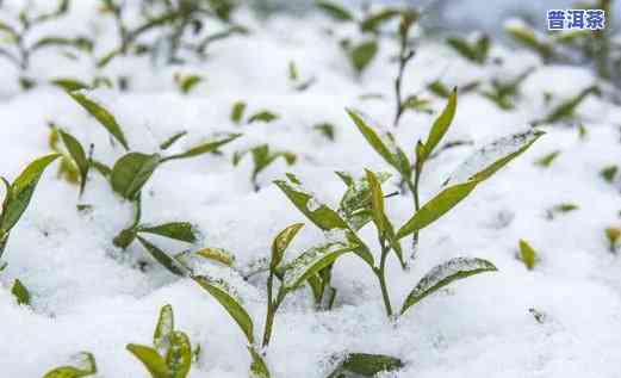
Say the depth of the snow-dusted leaf at pixel column 494, row 156. Give it in inches. Format: JSON
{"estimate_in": 16.1}
distance camera the plant stem at pixel column 383, row 276
Give it in inches. Format: JSON
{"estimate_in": 15.4}
